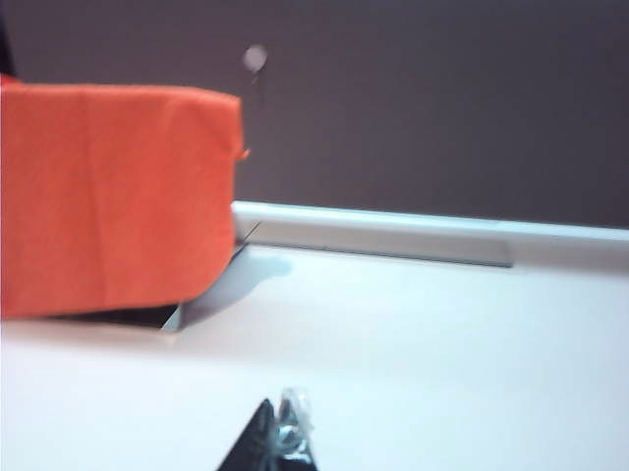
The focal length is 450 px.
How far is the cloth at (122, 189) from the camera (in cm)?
43.0
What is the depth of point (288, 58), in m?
0.651
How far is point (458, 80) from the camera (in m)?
0.623
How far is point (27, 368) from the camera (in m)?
0.383
